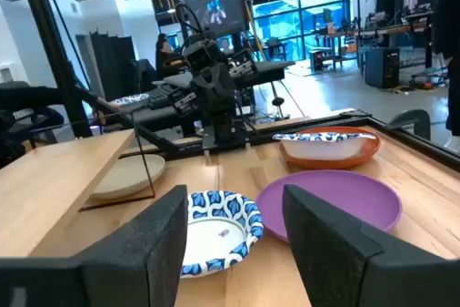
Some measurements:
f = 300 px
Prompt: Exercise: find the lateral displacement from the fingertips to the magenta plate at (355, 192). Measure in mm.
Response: Right by 212 mm.

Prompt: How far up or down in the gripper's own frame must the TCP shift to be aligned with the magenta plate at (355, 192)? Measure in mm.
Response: Down by 174 mm.

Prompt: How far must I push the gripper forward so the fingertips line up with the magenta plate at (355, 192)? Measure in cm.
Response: Roughly 30.5 cm.

